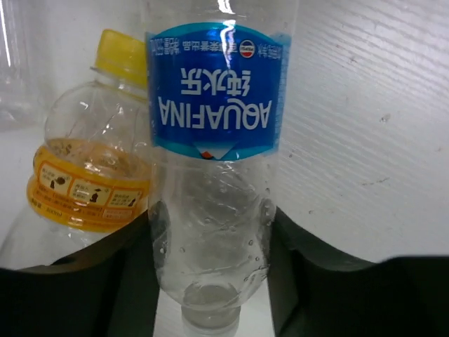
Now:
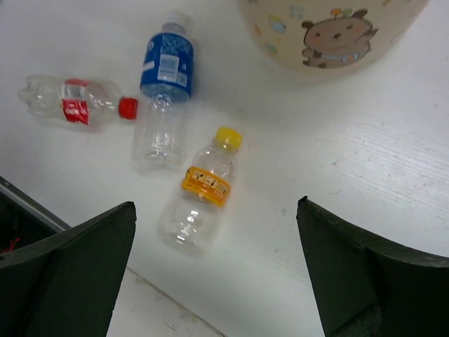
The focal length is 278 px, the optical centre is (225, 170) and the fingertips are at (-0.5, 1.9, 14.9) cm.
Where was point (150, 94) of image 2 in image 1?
out of view
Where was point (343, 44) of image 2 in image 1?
out of view
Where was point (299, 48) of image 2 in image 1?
out of view
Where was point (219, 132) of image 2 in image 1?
[103, 49]
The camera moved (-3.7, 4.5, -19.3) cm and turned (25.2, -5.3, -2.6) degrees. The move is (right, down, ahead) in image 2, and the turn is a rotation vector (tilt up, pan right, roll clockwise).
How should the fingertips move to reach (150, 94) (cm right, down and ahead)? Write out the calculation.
In image 1: out of view, so can't triangulate
Estimated depth: about 35.4 cm
Right of the camera = (x - centre x) * depth / focal length = (150 - 225) * 35.4 / 278 = -9.6 cm
Down from the camera = (y - centre y) * depth / focal length = (94 - 170) * 35.4 / 278 = -9.7 cm
Offset = (right, down, depth) - fingertips = (-9.6, -9.7, 35.4) - (-0.5, 1.9, 14.9) = (-9.1, -11.6, 20.5) cm
If I closed now, would that point be between the fingertips? no
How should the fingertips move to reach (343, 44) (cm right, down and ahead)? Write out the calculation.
In image 1: out of view, so can't triangulate
Estimated depth: about 25.9 cm
Right of the camera: about 11.1 cm
Down from the camera: about -11.9 cm
Offset = (right, down, depth) - fingertips = (11.1, -11.9, 25.9) - (-0.5, 1.9, 14.9) = (11.6, -13.8, 11.0) cm
If I closed now, would that point be between the fingertips? no
